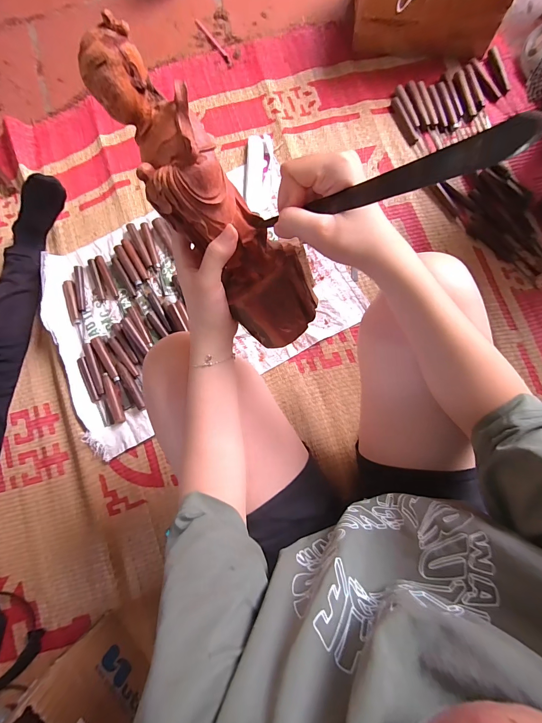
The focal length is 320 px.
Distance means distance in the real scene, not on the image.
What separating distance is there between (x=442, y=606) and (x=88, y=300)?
2.724ft

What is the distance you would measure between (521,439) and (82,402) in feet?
2.513

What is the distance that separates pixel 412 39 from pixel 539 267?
597 mm

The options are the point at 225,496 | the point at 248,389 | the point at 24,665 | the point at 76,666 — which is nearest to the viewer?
the point at 225,496

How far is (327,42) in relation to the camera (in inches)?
31.20

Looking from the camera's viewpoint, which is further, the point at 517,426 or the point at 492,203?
the point at 492,203

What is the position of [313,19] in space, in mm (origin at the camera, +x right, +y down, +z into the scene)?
(110, -876, 806)

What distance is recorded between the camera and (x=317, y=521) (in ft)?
1.378

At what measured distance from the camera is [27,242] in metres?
0.741

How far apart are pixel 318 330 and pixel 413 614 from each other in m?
0.554

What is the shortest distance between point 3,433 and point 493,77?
1.377 m

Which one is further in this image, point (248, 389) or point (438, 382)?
point (248, 389)

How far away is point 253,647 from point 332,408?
1.623 feet

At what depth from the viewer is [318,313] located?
71.2cm

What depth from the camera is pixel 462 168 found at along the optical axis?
0.175 meters

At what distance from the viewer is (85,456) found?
0.690m

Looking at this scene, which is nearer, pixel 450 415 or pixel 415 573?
pixel 415 573

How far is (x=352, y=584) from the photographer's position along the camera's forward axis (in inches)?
10.66

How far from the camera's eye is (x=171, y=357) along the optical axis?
1.195 feet

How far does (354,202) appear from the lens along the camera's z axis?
219mm

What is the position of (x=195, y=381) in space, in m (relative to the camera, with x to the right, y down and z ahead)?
(-0.076, 0.020, 0.322)

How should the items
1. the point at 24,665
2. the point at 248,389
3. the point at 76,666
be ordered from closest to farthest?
the point at 248,389 < the point at 76,666 < the point at 24,665

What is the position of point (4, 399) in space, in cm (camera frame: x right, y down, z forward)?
(-58.7, 8.3, 70.8)
